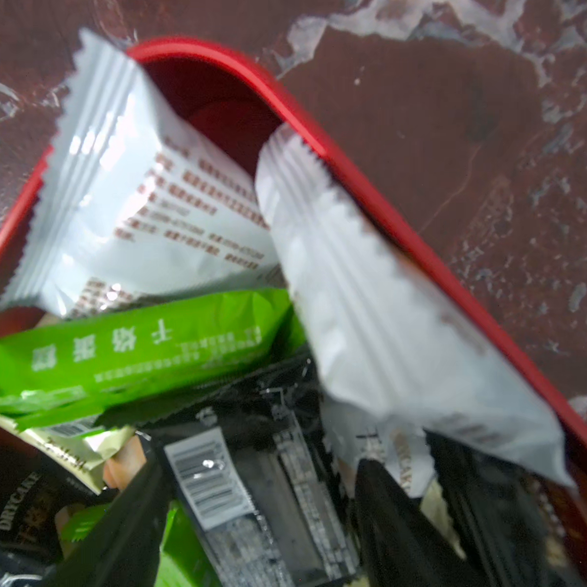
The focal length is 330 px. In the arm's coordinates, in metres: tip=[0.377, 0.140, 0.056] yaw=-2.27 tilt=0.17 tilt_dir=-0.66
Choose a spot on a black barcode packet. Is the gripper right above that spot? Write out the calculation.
Black barcode packet: pixel (220, 483)
Where the gripper would land: (261, 476)
Gap right in the image: about -0.010 m
Gap up in the image: about 0.011 m, ignoring height (the point only appears below the landing spot because of the viewpoint)
Image right, in the arm's axes = (cos(yaw), sin(yaw)) = (cos(-2.27), sin(-2.27)) = (-0.644, -0.765)
Image up, in the arm's axes = (-sin(yaw), cos(yaw)) = (0.765, -0.644)
Move = gap right * image right + gap up * image up = -0.010 * (-0.644, -0.765) + 0.011 * (0.765, -0.644) = (0.015, 0.001) m
New position = tip + move = (0.377, 0.140) + (0.015, 0.001) = (0.392, 0.141) m
Length of the move = sqrt(0.015^2 + 0.001^2) = 0.015 m
Lined up (within 0.02 m)? 0.015 < 0.02, so yes
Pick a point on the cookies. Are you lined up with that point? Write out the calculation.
Cookies: pixel (149, 350)
Where the gripper would land: (261, 476)
Gap right in the image: about -0.025 m
Gap up in the image: about 0.043 m
Image right, in the arm's axes = (cos(yaw), sin(yaw)) = (cos(-2.27), sin(-2.27)) = (-0.644, -0.765)
Image up, in the arm's axes = (-sin(yaw), cos(yaw)) = (0.765, -0.644)
Move = gap right * image right + gap up * image up = -0.025 * (-0.644, -0.765) + 0.043 * (0.765, -0.644) = (0.049, -0.009) m
New position = tip + move = (0.377, 0.140) + (0.049, -0.009) = (0.426, 0.131) m
Length of the move = sqrt(0.049^2 + (-0.009)^2) = 0.050 m
Lined up (within 0.02 m)? 0.050 >= 0.02, so no
